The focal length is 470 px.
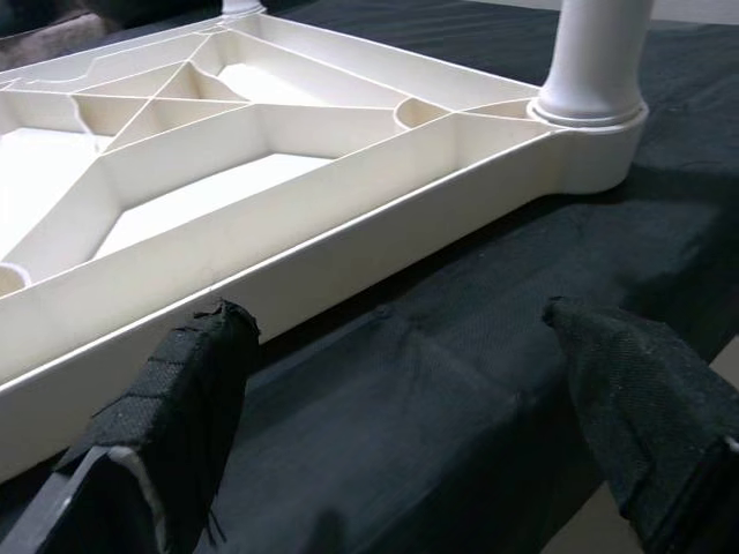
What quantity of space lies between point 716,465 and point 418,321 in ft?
0.412

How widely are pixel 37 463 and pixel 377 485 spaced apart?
0.105 m

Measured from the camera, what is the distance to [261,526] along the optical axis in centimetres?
13.3

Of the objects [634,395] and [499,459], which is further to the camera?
[499,459]

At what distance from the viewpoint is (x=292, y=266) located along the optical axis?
16.7 centimetres

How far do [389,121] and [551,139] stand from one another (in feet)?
0.282

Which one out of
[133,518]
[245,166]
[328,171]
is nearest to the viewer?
[133,518]

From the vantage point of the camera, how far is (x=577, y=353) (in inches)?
3.58

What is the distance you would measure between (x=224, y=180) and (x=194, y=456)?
22.8cm

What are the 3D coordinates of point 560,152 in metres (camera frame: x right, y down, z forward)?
(0.088, -0.059, 0.219)

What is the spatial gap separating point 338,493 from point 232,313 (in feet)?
0.242

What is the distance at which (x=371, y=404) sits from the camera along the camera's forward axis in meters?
0.158

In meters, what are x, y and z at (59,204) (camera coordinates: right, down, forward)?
(-0.144, -0.035, 0.216)

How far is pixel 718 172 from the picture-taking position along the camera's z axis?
0.233 metres

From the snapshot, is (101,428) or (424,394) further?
(424,394)

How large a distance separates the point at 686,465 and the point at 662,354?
0.016m

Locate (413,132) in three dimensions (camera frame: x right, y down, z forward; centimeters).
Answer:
(2.0, -7.0, 22.3)

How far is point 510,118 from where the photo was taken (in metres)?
0.226

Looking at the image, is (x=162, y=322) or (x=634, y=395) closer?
(x=634, y=395)

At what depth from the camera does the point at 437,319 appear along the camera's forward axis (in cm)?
18.3

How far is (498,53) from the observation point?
0.433 meters

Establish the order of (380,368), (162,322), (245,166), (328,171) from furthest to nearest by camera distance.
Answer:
(245,166) → (328,171) → (380,368) → (162,322)

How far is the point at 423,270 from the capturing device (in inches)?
8.03
